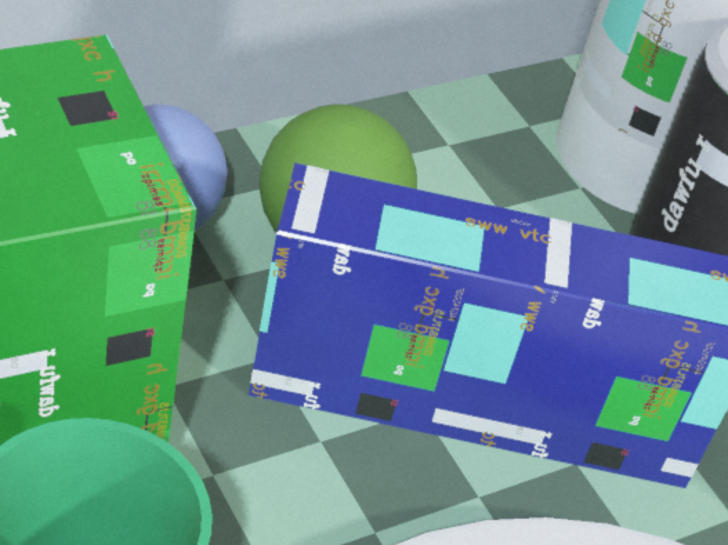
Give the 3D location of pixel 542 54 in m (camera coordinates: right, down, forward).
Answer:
(0.148, -0.181, 1.335)

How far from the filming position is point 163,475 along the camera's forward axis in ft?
1.56

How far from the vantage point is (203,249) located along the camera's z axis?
0.68m

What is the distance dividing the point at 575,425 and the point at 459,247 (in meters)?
0.09

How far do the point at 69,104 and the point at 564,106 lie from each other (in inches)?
13.52

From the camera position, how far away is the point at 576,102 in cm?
74.3

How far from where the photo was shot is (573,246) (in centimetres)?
58.6

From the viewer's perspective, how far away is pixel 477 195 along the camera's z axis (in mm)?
736

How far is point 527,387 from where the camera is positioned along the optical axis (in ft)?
1.98

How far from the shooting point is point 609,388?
0.60 meters

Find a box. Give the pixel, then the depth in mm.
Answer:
(46, 243), 469 mm

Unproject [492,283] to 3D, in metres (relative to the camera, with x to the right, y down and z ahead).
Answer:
(0.046, 0.004, 0.569)

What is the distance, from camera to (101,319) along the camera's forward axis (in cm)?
50.3
